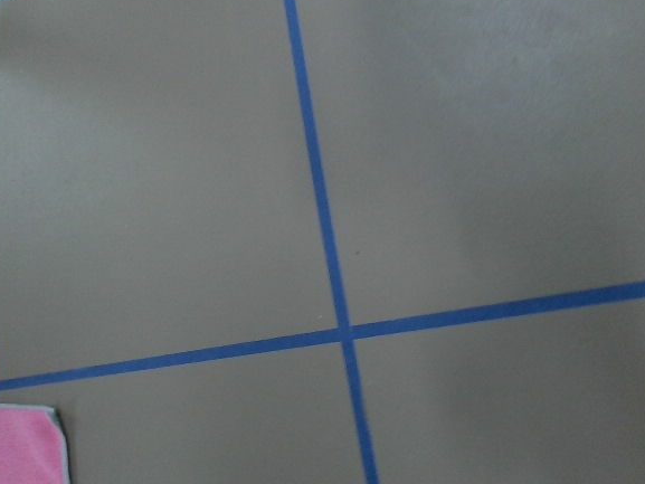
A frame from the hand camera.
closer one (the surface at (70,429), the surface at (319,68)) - The surface at (319,68)
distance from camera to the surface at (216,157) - 438 mm
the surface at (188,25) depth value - 460 mm
